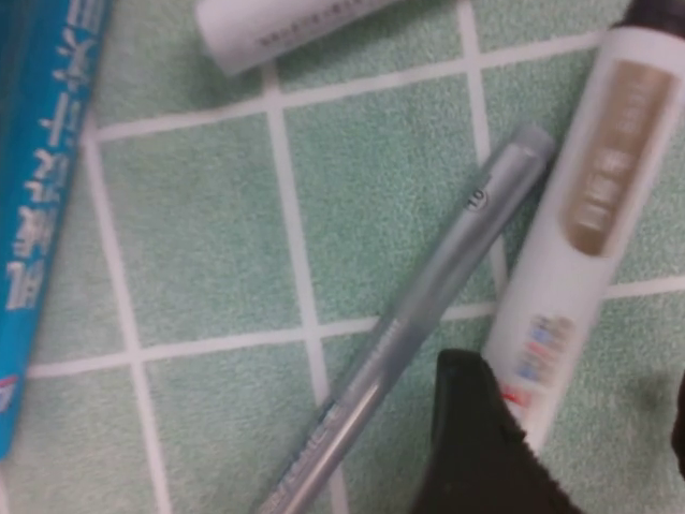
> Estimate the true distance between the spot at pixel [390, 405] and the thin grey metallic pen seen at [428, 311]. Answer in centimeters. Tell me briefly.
Close to 2.1 cm.
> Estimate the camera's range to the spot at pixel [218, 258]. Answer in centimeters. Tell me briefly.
Depth: 12.4 cm.
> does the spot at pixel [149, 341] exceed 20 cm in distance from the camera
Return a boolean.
false
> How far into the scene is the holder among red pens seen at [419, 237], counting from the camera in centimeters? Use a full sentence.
I'd need a view that shows the holder among red pens, and this one doesn't.
